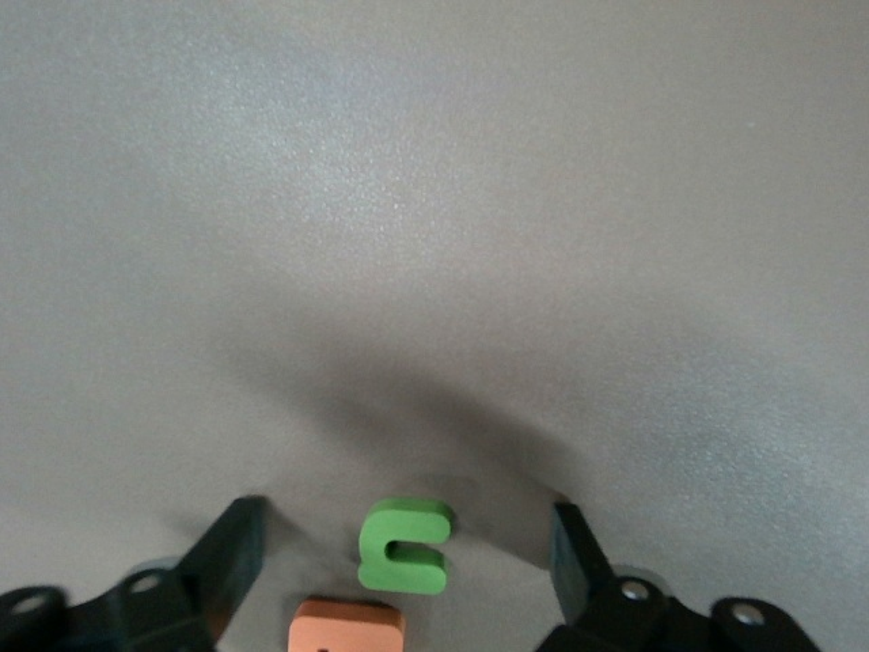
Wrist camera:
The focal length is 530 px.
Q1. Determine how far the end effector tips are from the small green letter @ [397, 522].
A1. 27 millimeters

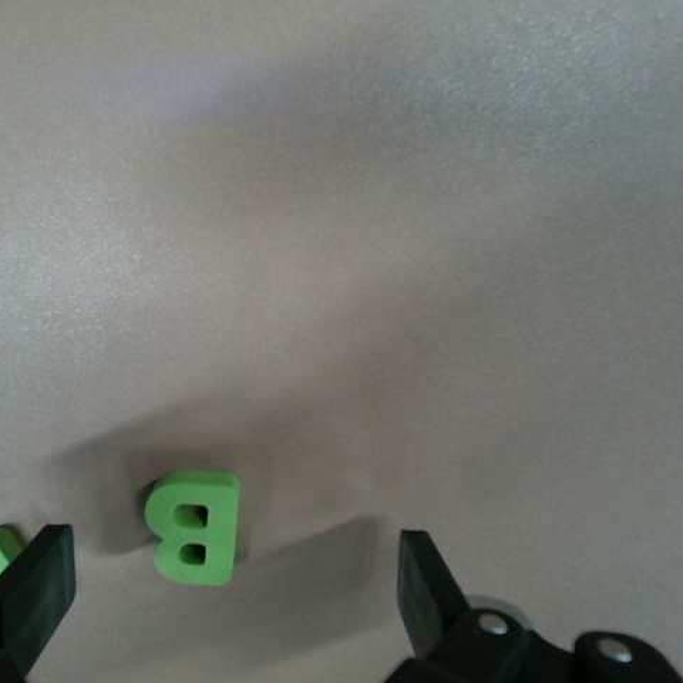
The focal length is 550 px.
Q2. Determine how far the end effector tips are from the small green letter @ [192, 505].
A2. 22 millimeters

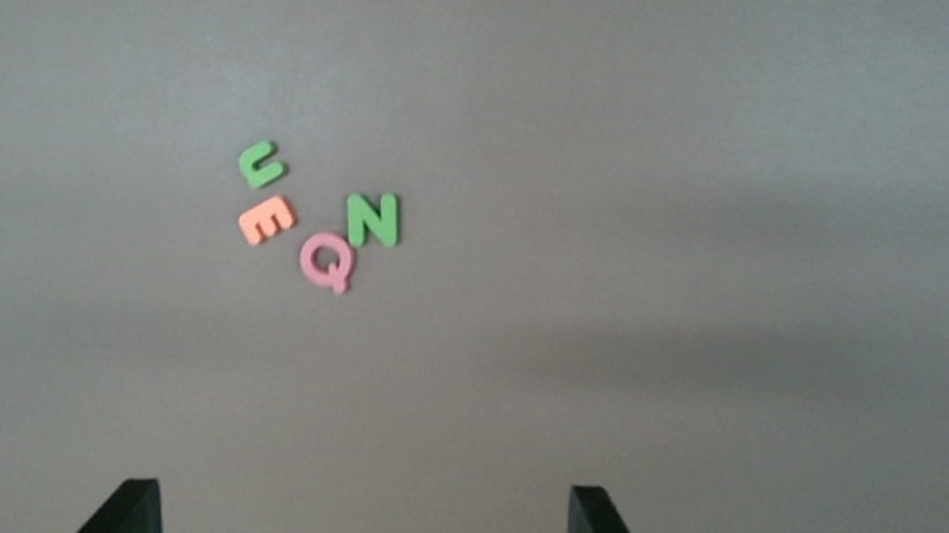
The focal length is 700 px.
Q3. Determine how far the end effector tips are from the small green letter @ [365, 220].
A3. 271 millimeters

